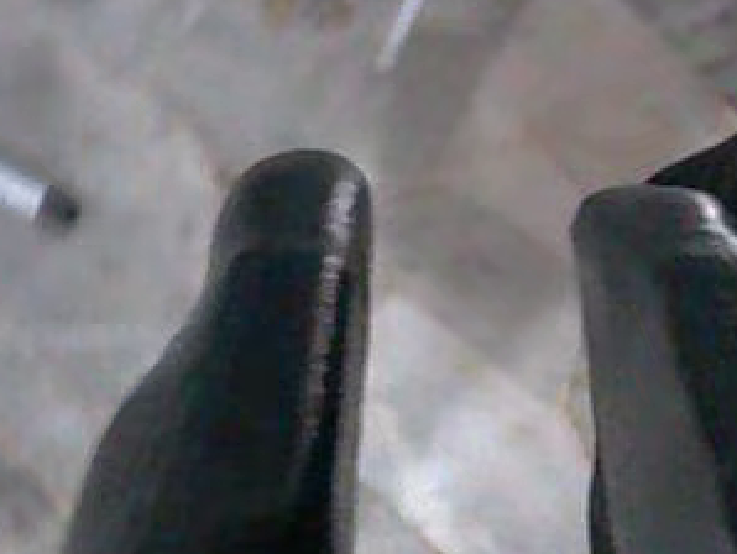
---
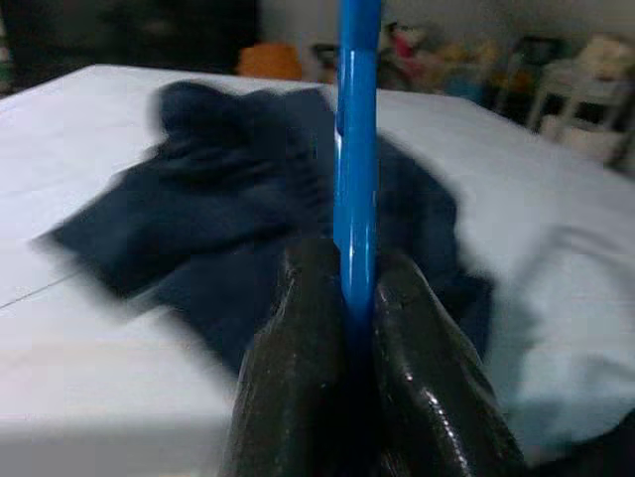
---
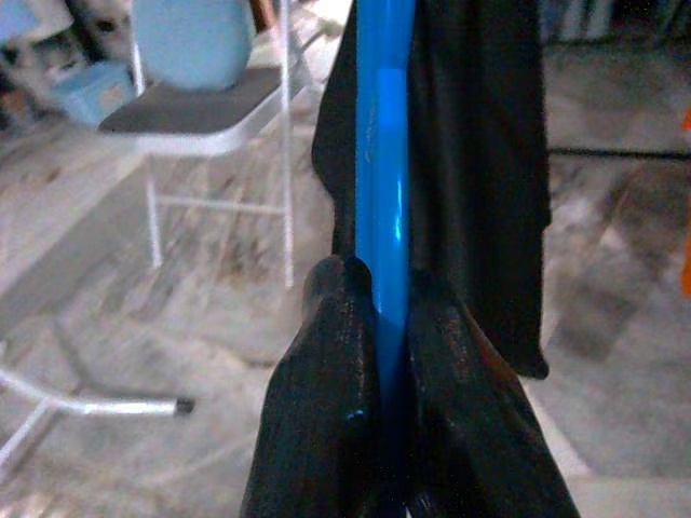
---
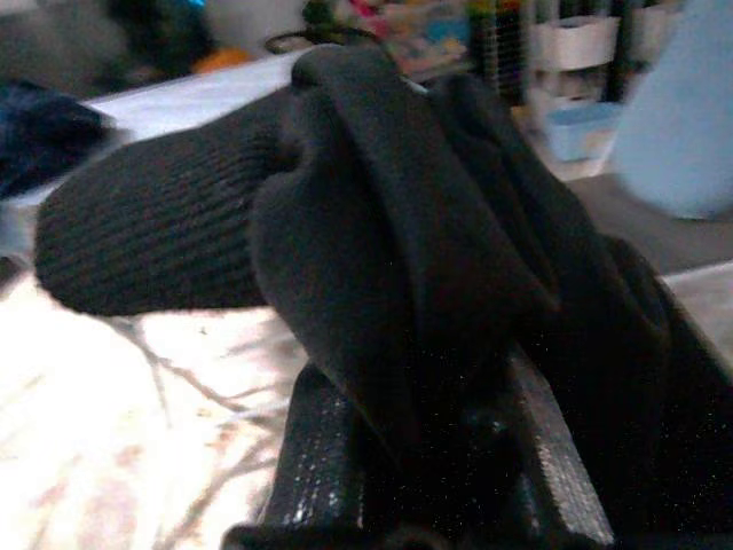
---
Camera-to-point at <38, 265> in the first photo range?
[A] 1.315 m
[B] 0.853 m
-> B
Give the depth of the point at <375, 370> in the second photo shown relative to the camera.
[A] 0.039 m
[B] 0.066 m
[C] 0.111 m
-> B
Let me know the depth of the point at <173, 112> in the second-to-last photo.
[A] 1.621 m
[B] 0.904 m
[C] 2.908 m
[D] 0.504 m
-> B
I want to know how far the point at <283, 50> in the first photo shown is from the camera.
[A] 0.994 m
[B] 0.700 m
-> A
